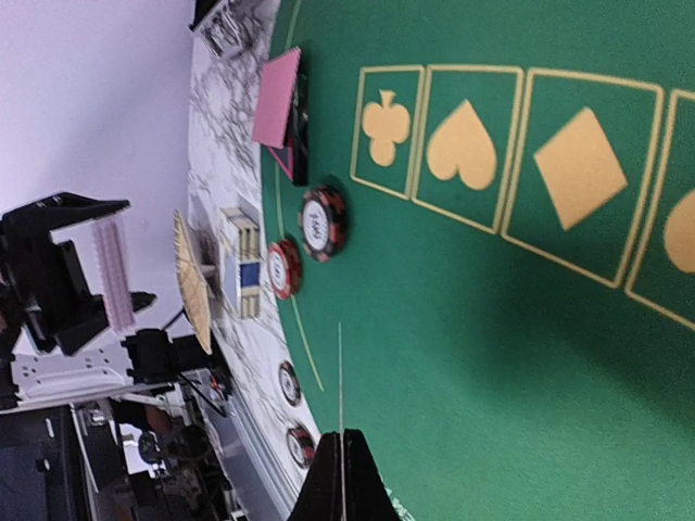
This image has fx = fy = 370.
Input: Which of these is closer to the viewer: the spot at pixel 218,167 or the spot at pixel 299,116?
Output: It looks like the spot at pixel 299,116 is nearer.
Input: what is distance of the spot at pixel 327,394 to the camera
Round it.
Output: The depth is 24 cm.
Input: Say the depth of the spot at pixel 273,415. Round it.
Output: That's 37 cm.
